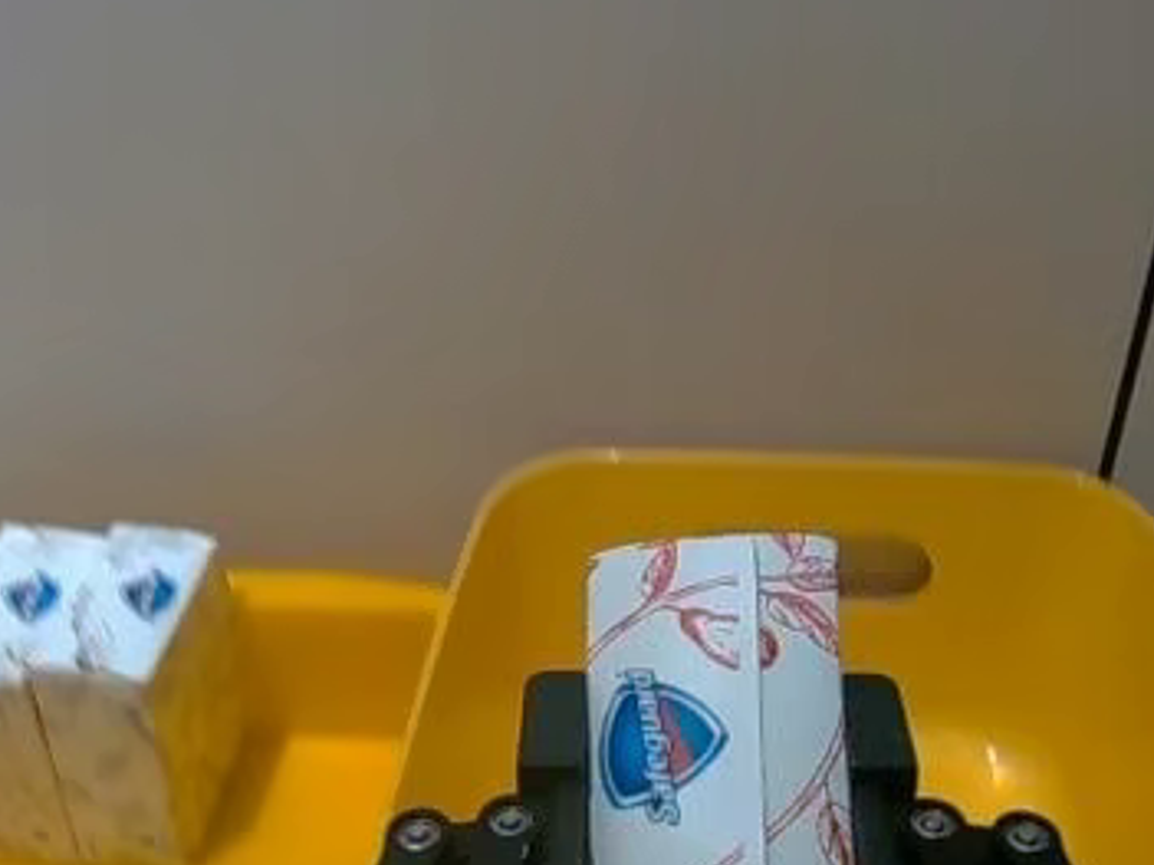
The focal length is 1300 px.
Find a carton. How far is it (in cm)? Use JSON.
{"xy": [711, 790], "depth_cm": 15.0}
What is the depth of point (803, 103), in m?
0.334
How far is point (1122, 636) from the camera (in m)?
0.393
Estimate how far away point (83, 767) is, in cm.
38.7
